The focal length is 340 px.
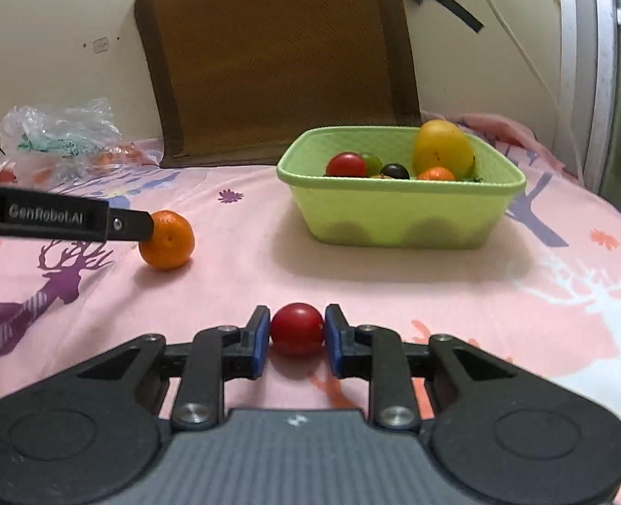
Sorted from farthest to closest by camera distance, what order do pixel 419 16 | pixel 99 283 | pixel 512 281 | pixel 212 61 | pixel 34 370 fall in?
1. pixel 212 61
2. pixel 419 16
3. pixel 99 283
4. pixel 512 281
5. pixel 34 370

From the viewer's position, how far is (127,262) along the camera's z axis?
22.9cm

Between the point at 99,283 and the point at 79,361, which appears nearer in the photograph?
the point at 79,361

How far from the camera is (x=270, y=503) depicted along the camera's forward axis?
0.04 metres

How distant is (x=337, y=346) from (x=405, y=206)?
11.9cm

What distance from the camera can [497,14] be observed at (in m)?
0.26

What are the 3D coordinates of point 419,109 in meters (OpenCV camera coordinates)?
(0.153, -0.196, 0.431)

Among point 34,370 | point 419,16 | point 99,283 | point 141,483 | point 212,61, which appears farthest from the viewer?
point 212,61

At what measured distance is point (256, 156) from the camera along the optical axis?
43.1cm

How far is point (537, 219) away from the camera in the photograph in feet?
0.82

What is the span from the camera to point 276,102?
0.44 meters

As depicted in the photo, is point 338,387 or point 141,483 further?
point 338,387

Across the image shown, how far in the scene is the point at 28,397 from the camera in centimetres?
4.8

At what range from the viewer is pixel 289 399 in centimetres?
13.8

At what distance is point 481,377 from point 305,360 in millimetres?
86

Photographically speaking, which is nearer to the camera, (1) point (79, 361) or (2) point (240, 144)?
(1) point (79, 361)

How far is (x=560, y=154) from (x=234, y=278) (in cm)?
53.4

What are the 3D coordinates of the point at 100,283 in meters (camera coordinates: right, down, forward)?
(-0.146, 0.024, 0.209)

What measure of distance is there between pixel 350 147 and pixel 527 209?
185 millimetres

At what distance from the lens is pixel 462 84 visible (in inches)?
16.44

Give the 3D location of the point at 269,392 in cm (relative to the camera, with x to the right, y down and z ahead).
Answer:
(-1.7, 6.1, 14.2)

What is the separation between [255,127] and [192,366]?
17.41 inches

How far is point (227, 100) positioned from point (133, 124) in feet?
0.60
